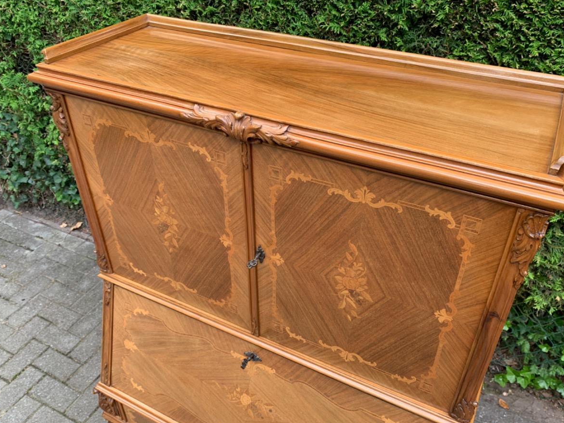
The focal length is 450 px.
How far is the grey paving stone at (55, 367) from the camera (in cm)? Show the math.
Opposite edges: (38, 357), (72, 374)
Real size ≈ 24.5 cm
Apparent size = √((72 − 38)² + (374 − 357)²) = 38 px
Distance = focal length × real size ÷ apparent size = 450 × 24.5 ÷ 38 = 290.1 cm
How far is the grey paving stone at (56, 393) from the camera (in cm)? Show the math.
Opposite edges: (36, 384), (71, 403)
Real size ≈ 24.1 cm
Apparent size = √((71 − 36)² + (403 − 384)²) = 40 px
Distance = focal length × real size ÷ apparent size = 450 × 24.1 ÷ 40 = 271.1 cm
